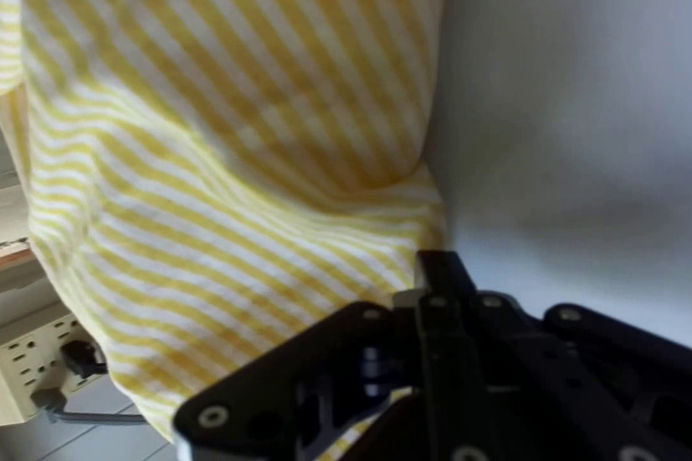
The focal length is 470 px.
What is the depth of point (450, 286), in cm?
13.8
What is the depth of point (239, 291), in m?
0.16
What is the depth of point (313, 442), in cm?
10.0
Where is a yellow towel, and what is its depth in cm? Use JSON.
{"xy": [213, 120], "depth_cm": 13.1}
